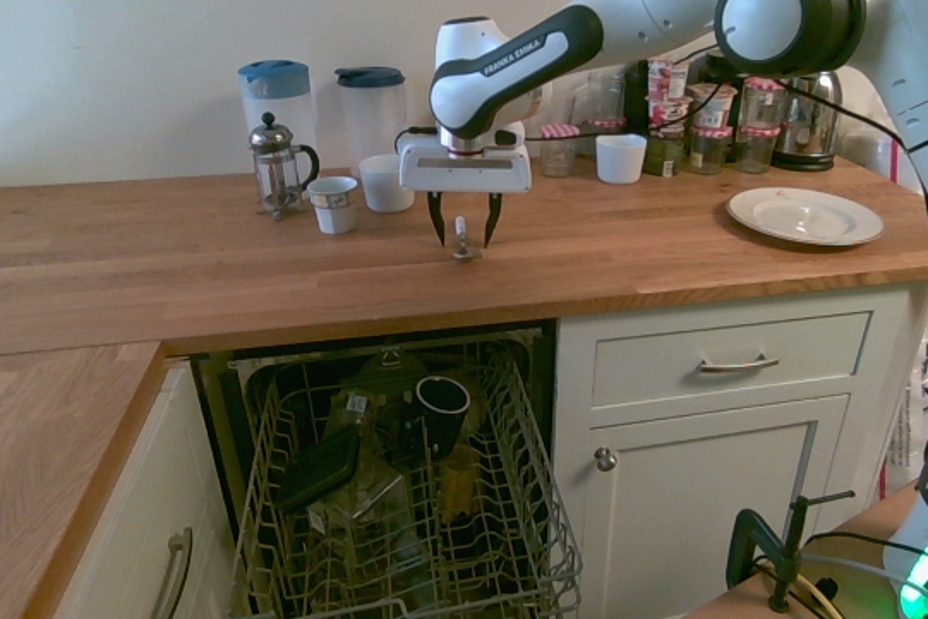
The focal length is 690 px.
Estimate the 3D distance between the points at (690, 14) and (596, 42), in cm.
9.9
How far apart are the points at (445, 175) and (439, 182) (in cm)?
1.4
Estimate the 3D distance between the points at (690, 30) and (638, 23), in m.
0.053
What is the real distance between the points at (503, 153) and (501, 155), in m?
0.005
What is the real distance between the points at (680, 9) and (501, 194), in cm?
43.8
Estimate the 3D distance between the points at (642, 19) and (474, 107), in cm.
22.1
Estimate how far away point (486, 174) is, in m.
1.033
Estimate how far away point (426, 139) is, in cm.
102.5
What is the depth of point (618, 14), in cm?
72.3
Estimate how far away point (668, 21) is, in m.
0.700
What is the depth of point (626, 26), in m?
0.724
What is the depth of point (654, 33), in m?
0.721
